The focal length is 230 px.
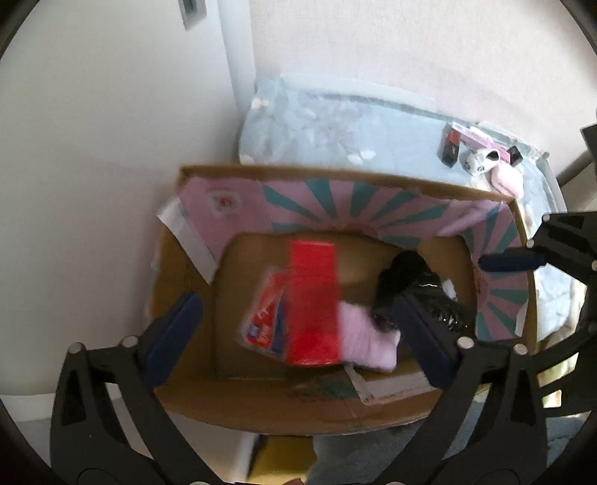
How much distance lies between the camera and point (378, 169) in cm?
28.2

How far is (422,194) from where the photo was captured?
0.550 ft

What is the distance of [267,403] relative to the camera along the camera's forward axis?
13.8 centimetres

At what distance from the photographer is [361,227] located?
229mm

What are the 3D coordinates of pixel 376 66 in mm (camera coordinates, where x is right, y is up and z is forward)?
(117, 259, 256)

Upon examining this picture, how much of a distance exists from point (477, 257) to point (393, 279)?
13.0cm

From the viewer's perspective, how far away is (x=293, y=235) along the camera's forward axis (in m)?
0.24

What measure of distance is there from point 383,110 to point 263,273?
1.058ft

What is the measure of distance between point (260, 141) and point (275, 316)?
0.20 m

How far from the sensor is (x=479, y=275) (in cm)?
21.9

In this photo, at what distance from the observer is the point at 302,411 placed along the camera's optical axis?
12.8cm

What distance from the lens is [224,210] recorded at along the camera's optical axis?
20.6 centimetres

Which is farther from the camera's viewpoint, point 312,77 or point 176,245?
point 312,77

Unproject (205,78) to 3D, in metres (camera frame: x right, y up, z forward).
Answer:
(-0.100, 0.174, 0.187)

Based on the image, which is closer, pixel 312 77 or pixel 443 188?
pixel 443 188

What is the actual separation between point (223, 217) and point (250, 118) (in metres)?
0.13

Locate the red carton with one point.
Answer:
(313, 302)

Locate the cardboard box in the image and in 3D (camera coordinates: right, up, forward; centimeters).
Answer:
(261, 410), at (-2.5, -12.0, 12.7)
